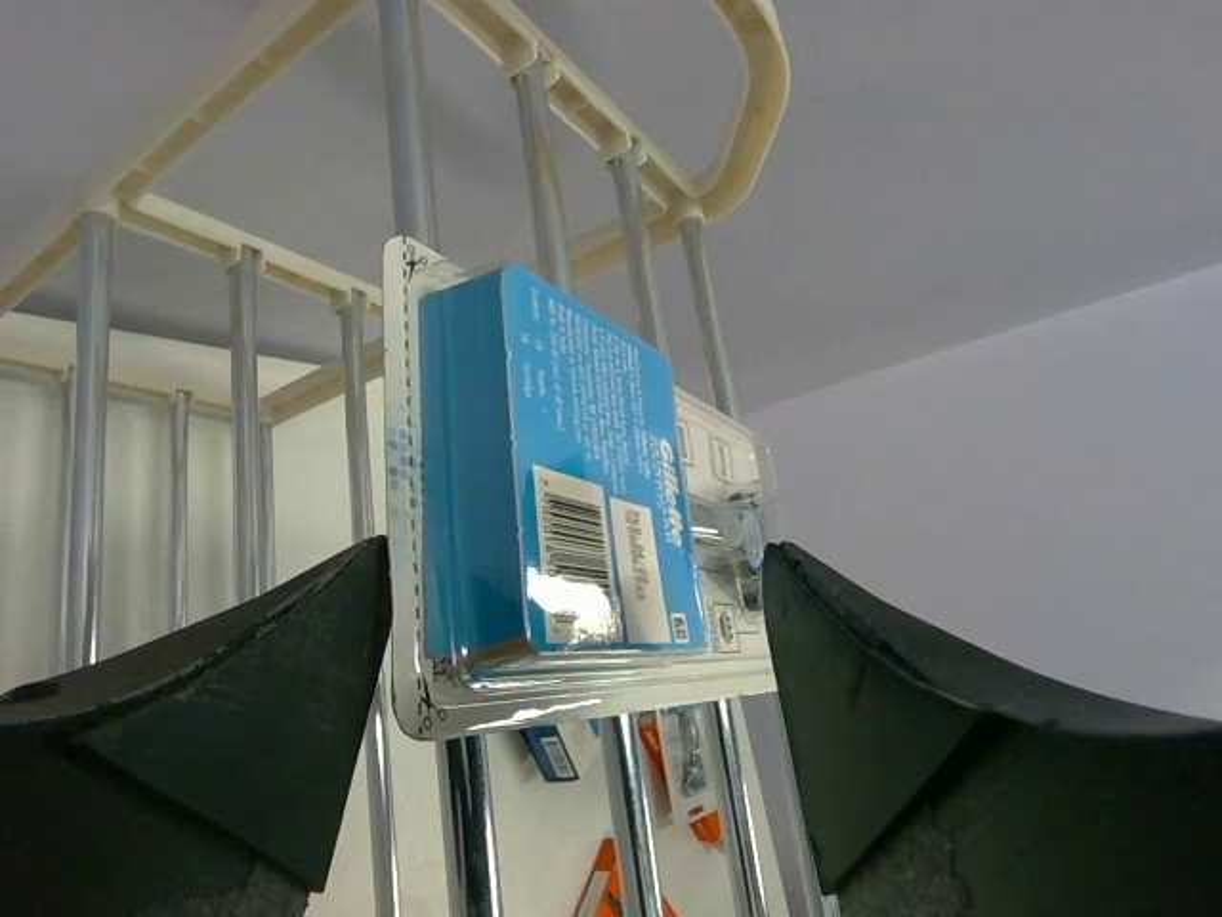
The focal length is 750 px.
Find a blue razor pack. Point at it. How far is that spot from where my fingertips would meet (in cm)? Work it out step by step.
Where the fingertips would meet: pixel (582, 553), depth ≈ 14.9 cm
Blue razor pack: pixel (558, 526), depth ≈ 14.9 cm
Ahead = object depth − fingertip depth = 14.9 − 14.9 = 0.0 cm
Right of the fingertips ≈ -0.5 cm
Down from the fingertips ≈ -0.5 cm
Distance = √(ahead² + right² + down²) = √(0.0² + (-0.5)² + (-0.5)²) = 0.7 cm
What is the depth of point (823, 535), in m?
1.066
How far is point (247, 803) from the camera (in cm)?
8.8
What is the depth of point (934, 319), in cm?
83.4
